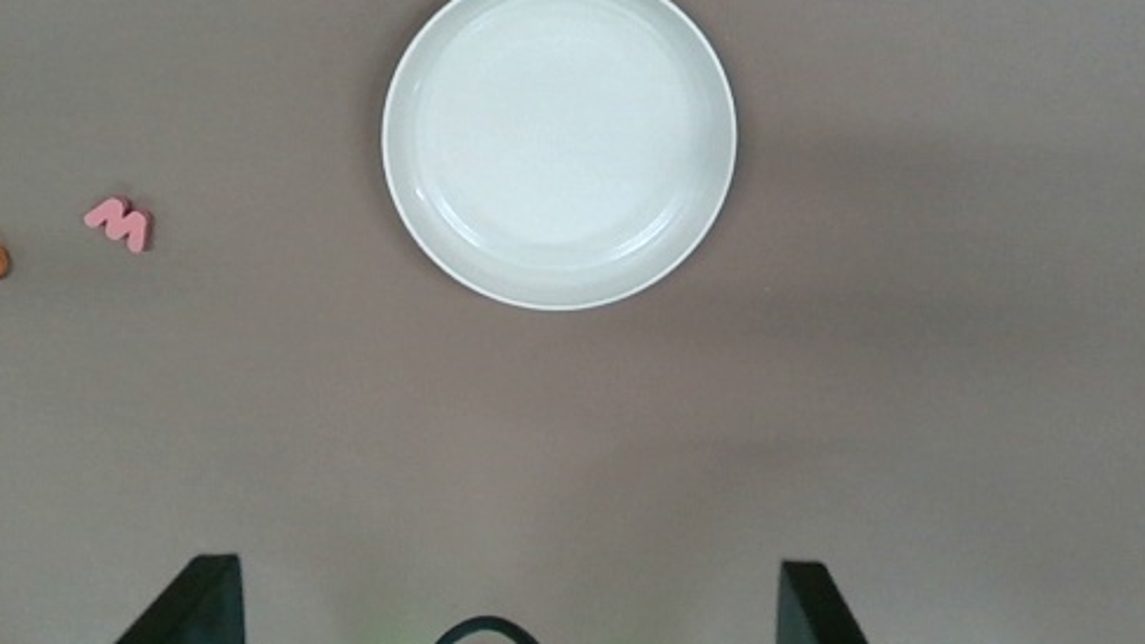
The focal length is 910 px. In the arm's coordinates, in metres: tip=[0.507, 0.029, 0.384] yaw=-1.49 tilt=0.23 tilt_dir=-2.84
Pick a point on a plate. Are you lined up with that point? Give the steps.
Plate: at (560, 111)
Going straight down, the gripper lands at: (518, 132)
Offset right in the image: about 0.025 m
Offset up in the image: about 0.012 m
Image right, in the arm's axes = (cos(yaw), sin(yaw)) = (cos(-1.49), sin(-1.49)) = (0.081, -0.997)
Image up, in the arm's axes = (-sin(yaw), cos(yaw)) = (0.997, 0.081)
Move = offset right * image right + offset up * image up = 0.025 * (0.081, -0.997) + 0.012 * (0.997, 0.081) = (0.014, -0.024) m
Goal = tip + move = (0.507, 0.029) + (0.014, -0.024) = (0.521, 0.005) m
Distance to move = sqrt(0.014^2 + (-0.024)^2) = 0.028 m
Lined up (within 0.02 m)? 0.028 >= 0.02, so no
